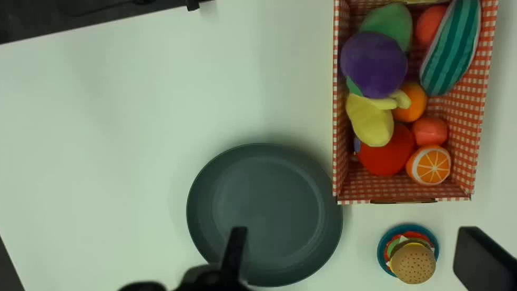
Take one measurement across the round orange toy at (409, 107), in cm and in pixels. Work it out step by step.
Actual size: about 5.4 cm
Edges: (404, 122), (418, 83)
Apparent size = sqrt((418 - 404)^2 + (122 - 83)^2) = 41 px
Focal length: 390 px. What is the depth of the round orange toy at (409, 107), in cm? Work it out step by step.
Distance = focal length * actual size / apparent size = 390 * 5.4 / 41 = 51.4 cm
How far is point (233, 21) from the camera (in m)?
0.554
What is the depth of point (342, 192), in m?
0.545
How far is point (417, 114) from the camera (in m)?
0.526
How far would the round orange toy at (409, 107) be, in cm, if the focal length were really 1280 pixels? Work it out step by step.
Distance = focal length * actual size / apparent size = 1280 * 5.4 / 41 = 168.6 cm
